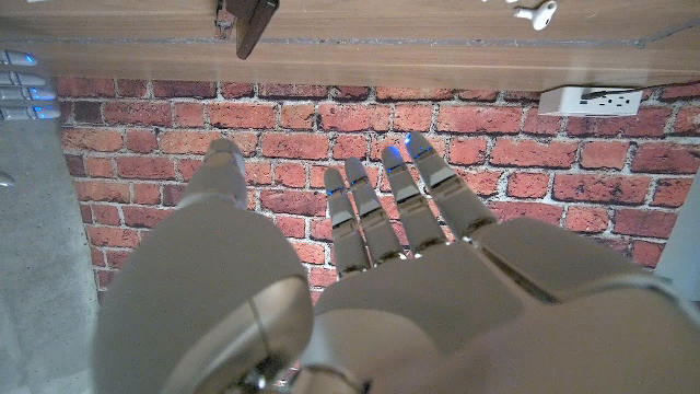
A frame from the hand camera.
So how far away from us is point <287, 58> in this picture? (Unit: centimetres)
40.4
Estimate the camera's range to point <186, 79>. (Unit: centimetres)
59.6
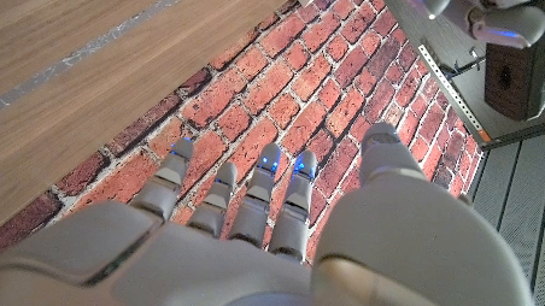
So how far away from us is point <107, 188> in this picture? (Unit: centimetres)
49.0
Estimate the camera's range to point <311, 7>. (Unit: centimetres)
86.5
